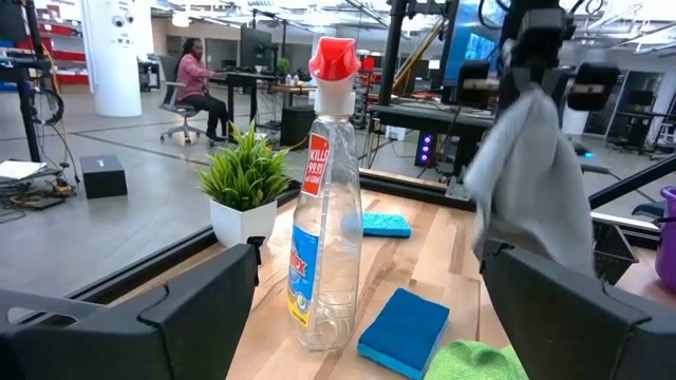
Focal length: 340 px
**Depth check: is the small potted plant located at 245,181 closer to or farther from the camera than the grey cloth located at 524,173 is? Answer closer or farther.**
farther

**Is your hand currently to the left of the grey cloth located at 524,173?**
yep

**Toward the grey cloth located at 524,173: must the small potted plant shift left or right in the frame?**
right

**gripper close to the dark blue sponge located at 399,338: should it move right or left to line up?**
right

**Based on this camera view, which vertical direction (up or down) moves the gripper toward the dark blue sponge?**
down

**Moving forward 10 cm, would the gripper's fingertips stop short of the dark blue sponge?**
yep

